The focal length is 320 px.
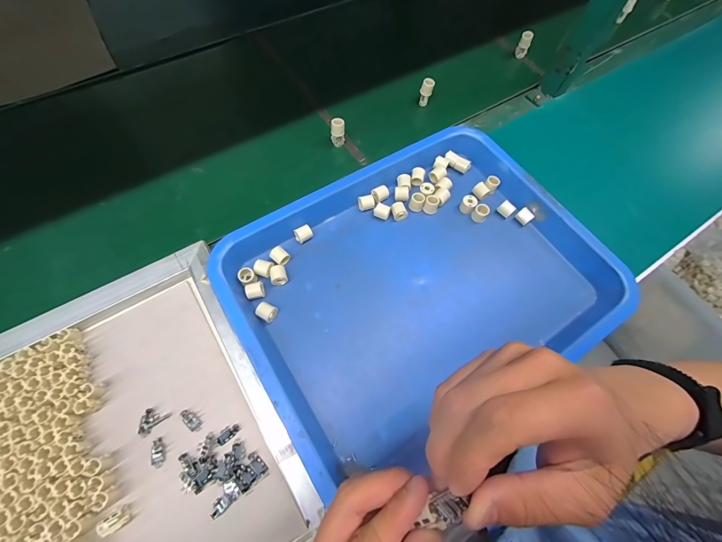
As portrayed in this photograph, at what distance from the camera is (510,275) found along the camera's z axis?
1.387 feet

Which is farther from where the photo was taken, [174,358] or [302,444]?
[174,358]

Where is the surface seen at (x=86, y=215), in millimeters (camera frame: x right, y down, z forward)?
(-368, -74, 428)

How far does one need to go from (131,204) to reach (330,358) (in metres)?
0.346

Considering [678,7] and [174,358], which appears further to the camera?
[678,7]

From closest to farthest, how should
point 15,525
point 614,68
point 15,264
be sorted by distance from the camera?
1. point 15,525
2. point 15,264
3. point 614,68

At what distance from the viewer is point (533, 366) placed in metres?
0.162

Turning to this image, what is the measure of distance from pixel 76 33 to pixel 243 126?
425 mm

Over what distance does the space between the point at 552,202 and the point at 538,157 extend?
1.795ft

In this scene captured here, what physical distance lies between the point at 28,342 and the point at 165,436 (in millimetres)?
179

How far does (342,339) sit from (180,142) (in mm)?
569

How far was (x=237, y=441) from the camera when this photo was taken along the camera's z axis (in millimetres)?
329

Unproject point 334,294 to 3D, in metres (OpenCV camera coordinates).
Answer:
(-0.034, 0.030, 0.401)

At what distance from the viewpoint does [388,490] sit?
17.2 cm

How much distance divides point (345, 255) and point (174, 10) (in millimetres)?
915

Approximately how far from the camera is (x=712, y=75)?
2.230 ft

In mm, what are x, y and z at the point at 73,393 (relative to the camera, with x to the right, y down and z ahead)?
(-294, 125, 326)

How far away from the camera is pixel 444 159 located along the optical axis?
0.481 m

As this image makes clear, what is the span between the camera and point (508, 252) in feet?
1.432

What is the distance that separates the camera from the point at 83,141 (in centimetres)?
53.2

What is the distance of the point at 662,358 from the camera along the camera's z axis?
1.055m

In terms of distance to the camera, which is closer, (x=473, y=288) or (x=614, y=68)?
(x=473, y=288)

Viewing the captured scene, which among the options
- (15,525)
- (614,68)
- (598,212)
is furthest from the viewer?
(598,212)
